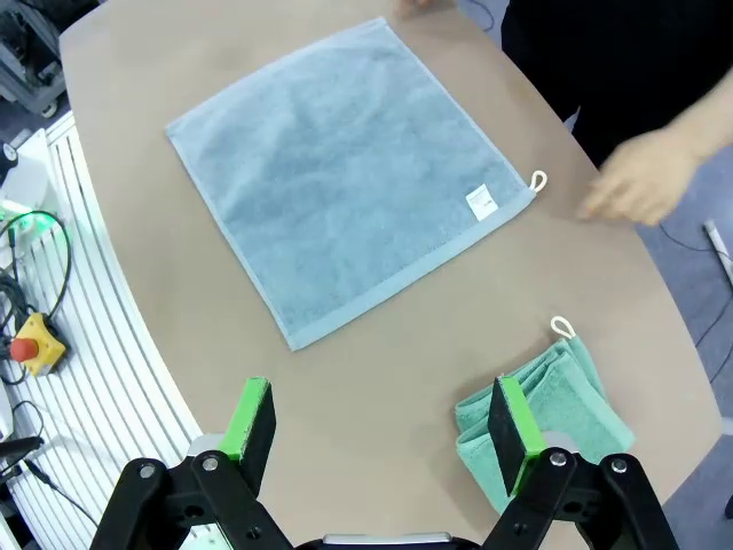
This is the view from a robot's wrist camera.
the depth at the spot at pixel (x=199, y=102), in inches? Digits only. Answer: 19.5
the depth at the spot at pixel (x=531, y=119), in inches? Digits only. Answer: 19.8
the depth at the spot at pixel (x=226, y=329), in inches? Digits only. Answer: 17.5
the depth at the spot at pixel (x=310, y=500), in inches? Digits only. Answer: 16.3
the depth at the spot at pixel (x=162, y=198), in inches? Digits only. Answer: 18.5
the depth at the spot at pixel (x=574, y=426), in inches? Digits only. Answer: 16.3
